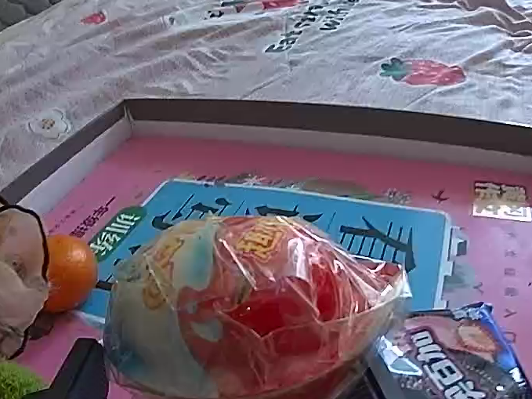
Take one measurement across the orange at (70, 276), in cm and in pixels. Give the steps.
Physical size: about 3.4 cm
Endpoints: (69, 311), (73, 236)
Apparent size = sqrt((73 - 69)^2 + (311 - 236)^2) = 75 px
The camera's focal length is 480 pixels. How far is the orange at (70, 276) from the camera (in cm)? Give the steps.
Depth = focal length * physical size / apparent size = 480 * 3.4 / 75 = 21.8 cm
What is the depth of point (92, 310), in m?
0.211
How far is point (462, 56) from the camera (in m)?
0.392
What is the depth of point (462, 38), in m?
0.422
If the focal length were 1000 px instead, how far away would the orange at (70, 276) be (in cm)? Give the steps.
Depth = focal length * physical size / apparent size = 1000 * 3.4 / 75 = 45.3 cm
